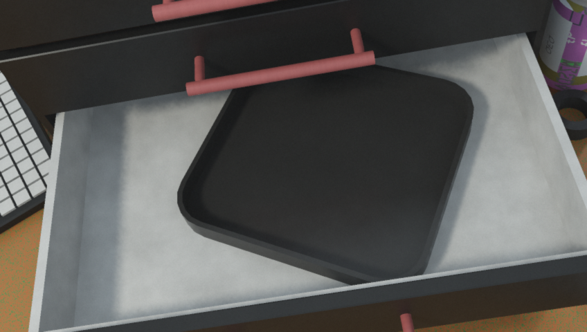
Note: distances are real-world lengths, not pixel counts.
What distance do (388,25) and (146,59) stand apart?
0.197 meters

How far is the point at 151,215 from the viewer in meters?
0.587

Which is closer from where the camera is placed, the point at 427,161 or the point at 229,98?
the point at 427,161

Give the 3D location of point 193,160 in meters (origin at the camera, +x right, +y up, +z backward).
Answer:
(-0.092, 0.005, -0.587)

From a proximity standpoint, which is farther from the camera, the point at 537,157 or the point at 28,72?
the point at 537,157

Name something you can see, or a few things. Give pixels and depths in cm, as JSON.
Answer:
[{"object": "tray", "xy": [332, 171], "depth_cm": 58.1}]

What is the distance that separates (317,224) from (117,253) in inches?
7.10

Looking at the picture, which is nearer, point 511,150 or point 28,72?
point 28,72

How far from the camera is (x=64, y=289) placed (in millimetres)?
534

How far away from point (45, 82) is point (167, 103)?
5.89 inches

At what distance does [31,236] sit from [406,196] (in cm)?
41.6

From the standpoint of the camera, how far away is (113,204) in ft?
1.967

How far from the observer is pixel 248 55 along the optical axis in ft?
1.723

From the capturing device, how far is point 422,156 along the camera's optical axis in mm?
576

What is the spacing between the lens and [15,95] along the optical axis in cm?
80.1

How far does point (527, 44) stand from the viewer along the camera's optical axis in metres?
0.559

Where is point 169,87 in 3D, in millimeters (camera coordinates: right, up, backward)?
(-106, 67, -548)

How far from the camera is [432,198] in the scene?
21.76 inches
